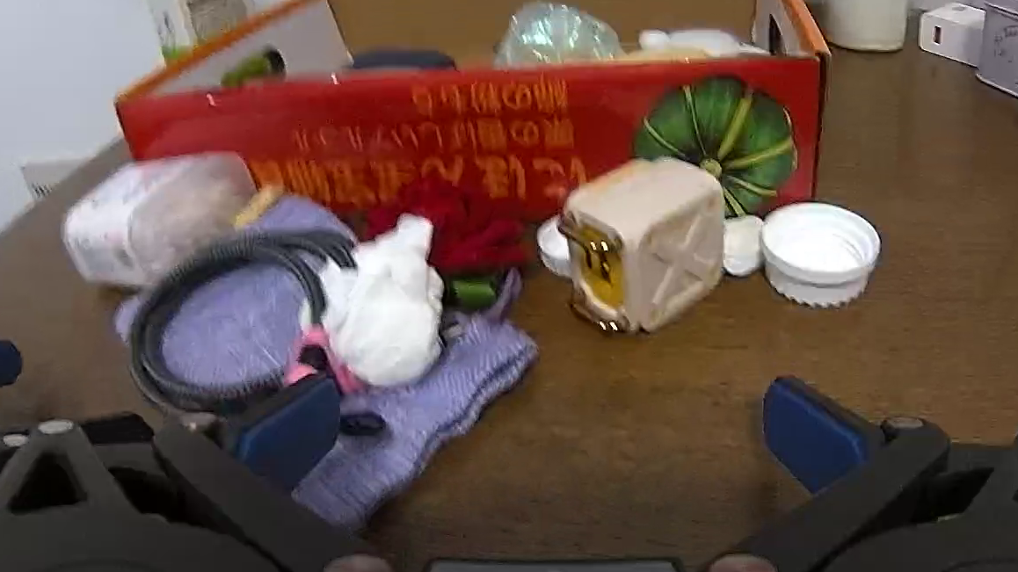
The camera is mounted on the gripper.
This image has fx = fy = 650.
Left/right direction to push the beige charger cube at x=641, y=228 to the box at x=338, y=137: left.
To place the purple cloth at x=431, y=411 at the beige charger cube at x=641, y=228, the robot would have to move it horizontally to the right in the image.
Against the purple cloth at x=431, y=411, in depth from the camera, the box at x=338, y=137 is farther.
In this photo, the way the white tissue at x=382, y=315 must go, left or right, to reach the beige charger cube at x=641, y=228 is right.
